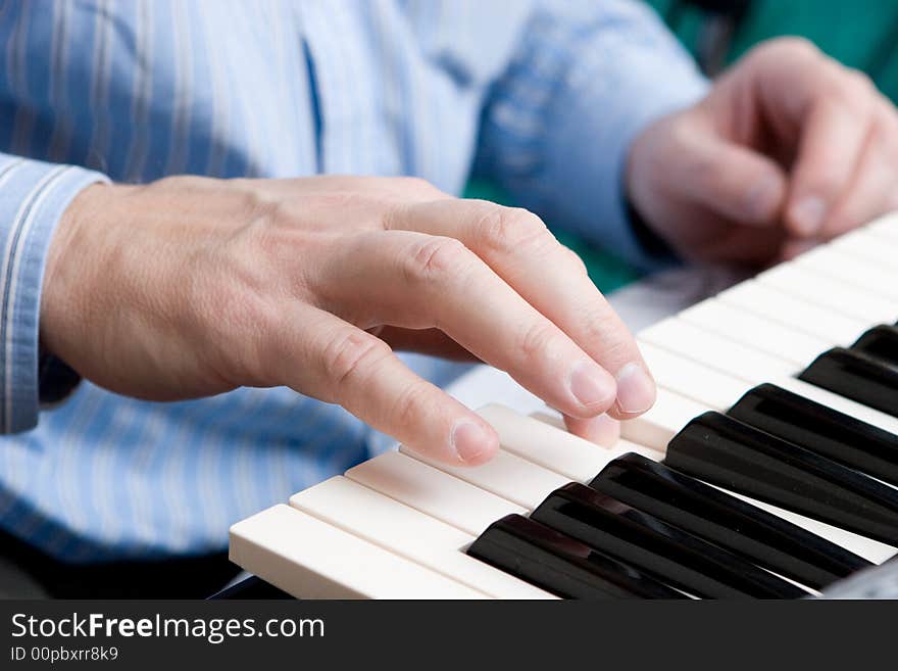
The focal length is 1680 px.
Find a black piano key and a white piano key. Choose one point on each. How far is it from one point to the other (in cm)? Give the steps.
Black piano key: pixel (727, 521), depth ~ 48.8 cm
White piano key: pixel (408, 535), depth ~ 47.3 cm
Offset in the image plane ~ 9.2 cm
Depth offset = 48.8 - 47.3 = 1.5 cm
Total distance = sqrt(offset in the image plane**2 + depth offset**2) = sqrt(9.2**2 + 1.5**2) = 9.3 cm
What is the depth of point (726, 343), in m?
0.59
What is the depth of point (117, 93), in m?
0.70
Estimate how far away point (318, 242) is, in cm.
54.5
